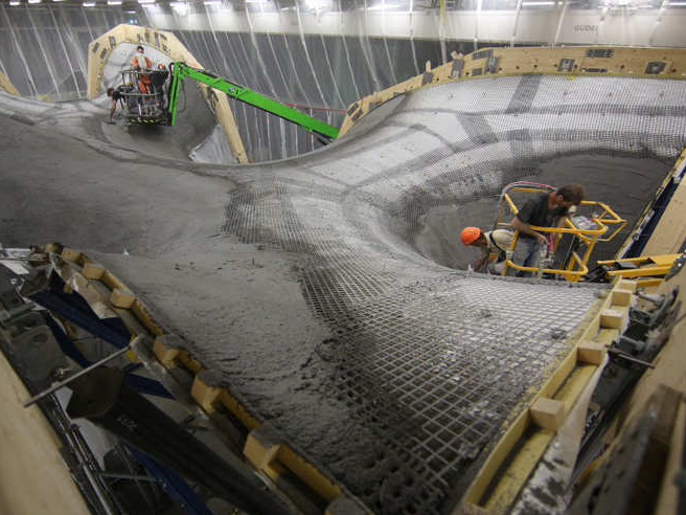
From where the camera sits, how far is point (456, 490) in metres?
1.16

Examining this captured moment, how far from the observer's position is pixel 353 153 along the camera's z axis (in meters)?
6.02

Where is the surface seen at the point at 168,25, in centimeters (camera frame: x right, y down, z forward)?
(-769, -1012, 1765)

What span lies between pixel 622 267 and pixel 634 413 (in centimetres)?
378

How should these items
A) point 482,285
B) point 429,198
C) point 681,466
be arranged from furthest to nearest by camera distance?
1. point 429,198
2. point 482,285
3. point 681,466

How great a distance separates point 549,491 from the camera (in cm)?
110

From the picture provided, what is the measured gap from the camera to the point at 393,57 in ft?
35.9

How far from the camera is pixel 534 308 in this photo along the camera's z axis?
221cm

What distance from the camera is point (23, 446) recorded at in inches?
30.1

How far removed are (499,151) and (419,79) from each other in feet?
8.42

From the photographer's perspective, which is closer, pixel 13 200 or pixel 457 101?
pixel 13 200

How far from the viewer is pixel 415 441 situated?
1.37 m

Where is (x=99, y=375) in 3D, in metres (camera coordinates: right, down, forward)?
(-0.94, 0.46, 1.47)

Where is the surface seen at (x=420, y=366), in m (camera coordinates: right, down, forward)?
(0.34, 0.49, 1.79)

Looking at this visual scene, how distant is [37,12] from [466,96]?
775 inches

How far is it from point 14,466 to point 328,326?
1496 millimetres

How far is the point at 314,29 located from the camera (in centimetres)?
1203

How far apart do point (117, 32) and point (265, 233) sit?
39.5 ft

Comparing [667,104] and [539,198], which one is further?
[667,104]

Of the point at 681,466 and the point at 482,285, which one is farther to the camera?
the point at 482,285

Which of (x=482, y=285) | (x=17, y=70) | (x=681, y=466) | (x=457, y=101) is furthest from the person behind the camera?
(x=17, y=70)

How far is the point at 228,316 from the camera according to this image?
196 cm

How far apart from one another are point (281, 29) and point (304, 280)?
12761mm
